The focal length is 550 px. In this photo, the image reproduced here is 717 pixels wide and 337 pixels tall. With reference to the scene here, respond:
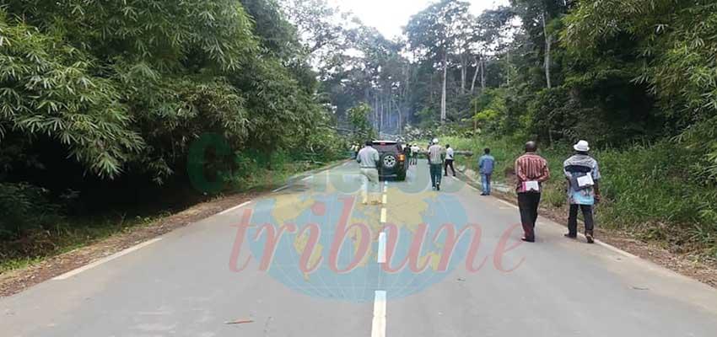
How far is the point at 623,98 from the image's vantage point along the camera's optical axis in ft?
62.7

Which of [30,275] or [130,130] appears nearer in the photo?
[30,275]

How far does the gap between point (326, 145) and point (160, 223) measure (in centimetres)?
3053

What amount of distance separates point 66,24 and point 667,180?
12246mm

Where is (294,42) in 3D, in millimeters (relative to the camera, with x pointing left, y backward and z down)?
(2821, -24531, -5586)

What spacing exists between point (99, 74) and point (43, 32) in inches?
49.4

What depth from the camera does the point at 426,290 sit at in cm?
593

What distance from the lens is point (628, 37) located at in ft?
58.2

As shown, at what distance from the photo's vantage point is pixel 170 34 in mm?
11281

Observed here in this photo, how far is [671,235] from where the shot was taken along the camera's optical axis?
930 centimetres

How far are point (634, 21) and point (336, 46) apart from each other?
30064mm

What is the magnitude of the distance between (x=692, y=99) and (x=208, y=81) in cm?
1140

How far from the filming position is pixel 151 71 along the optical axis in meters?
11.1

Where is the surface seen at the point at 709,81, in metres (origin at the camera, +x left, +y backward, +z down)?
(-5.19, -8.18, -1.29)

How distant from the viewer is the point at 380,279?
637cm

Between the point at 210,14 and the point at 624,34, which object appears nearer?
the point at 210,14

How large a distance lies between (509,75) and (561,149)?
27731 mm

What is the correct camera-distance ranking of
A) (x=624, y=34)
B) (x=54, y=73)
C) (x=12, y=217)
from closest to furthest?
(x=54, y=73) → (x=12, y=217) → (x=624, y=34)

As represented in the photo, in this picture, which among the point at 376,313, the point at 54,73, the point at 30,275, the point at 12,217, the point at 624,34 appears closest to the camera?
the point at 376,313

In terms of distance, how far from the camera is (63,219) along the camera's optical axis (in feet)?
43.9

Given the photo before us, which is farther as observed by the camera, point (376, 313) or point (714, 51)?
point (714, 51)

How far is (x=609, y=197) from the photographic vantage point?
12781mm

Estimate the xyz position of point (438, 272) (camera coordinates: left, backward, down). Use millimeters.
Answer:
(-968, -6723, 1264)
